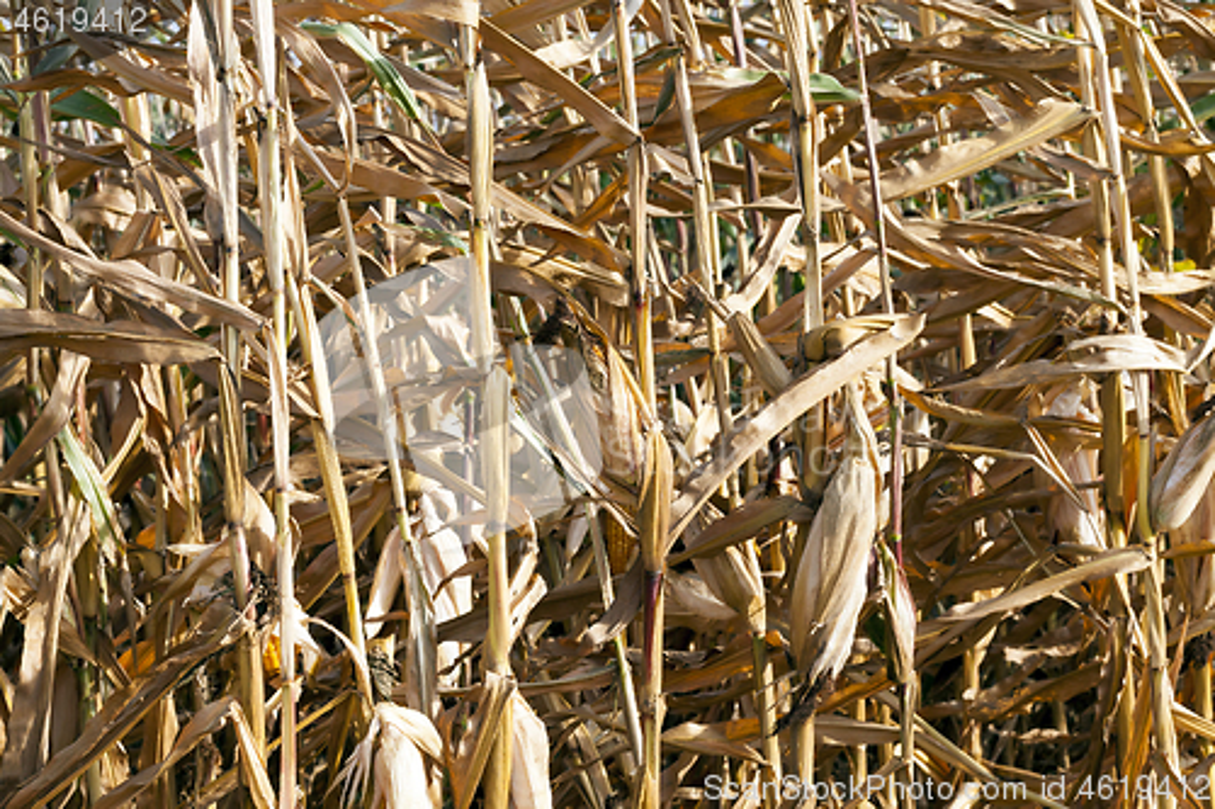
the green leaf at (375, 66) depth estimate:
127 centimetres
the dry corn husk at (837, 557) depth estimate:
122 centimetres
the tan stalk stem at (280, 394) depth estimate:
118 centimetres
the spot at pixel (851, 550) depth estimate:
121 centimetres
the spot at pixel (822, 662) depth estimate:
121 centimetres
